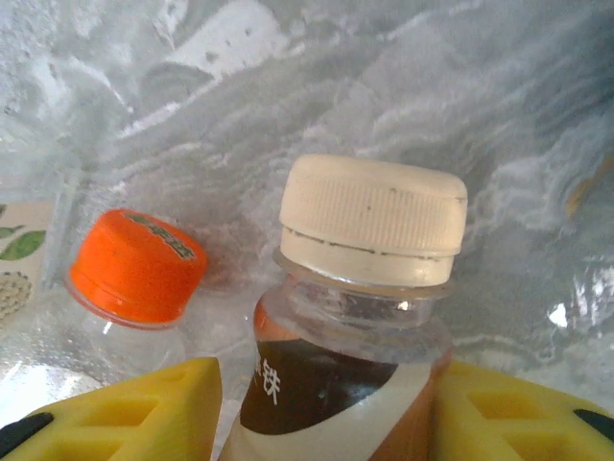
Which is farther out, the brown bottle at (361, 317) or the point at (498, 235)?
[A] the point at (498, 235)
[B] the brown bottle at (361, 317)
A

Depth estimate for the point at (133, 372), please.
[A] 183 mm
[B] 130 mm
B

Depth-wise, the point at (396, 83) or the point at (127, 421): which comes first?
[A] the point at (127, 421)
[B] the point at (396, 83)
A

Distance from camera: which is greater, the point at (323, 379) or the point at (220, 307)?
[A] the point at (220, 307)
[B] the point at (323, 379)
A

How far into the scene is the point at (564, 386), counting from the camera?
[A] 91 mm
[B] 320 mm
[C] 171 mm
A

